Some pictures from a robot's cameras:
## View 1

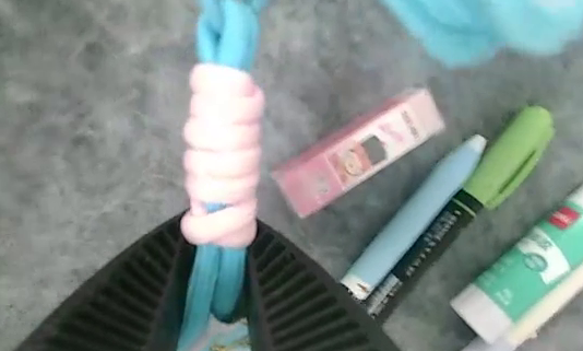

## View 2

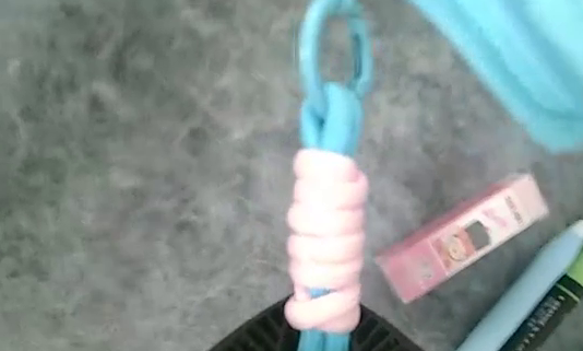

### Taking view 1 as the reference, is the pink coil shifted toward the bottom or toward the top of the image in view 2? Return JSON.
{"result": "toward the bottom"}

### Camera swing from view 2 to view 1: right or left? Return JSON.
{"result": "right"}

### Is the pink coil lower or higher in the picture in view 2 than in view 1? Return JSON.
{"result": "lower"}

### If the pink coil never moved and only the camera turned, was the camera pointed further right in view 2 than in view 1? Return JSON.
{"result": "no"}

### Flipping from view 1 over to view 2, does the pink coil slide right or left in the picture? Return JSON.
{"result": "right"}

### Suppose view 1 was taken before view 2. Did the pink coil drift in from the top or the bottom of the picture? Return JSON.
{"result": "the top"}

